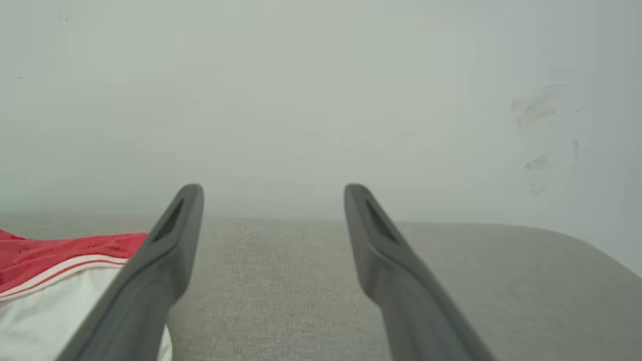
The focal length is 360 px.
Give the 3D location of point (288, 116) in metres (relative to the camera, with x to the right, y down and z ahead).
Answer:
(-0.054, -0.104, 0.565)

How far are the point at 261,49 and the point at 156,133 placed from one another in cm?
22.6

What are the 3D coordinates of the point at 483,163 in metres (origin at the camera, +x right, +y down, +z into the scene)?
(0.258, -0.028, 0.606)

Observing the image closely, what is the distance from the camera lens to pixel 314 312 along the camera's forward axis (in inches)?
11.34

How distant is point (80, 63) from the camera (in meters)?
0.517

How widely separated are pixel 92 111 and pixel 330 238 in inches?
18.18

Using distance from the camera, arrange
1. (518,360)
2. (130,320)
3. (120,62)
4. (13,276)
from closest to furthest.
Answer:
(130,320)
(13,276)
(518,360)
(120,62)

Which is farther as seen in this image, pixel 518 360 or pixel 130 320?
pixel 518 360

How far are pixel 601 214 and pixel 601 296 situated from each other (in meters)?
0.374

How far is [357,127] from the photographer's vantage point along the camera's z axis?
57.6 cm

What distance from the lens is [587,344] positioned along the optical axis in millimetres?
290

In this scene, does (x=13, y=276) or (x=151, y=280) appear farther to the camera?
(x=13, y=276)

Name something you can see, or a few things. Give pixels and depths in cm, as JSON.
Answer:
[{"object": "pale wall", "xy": [270, 48], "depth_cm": 52.5}]

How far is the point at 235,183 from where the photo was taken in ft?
1.987

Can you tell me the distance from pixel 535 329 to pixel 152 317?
1.046 ft

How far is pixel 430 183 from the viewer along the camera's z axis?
2.027 ft

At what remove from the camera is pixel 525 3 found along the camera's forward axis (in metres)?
0.518

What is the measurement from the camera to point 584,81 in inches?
22.11
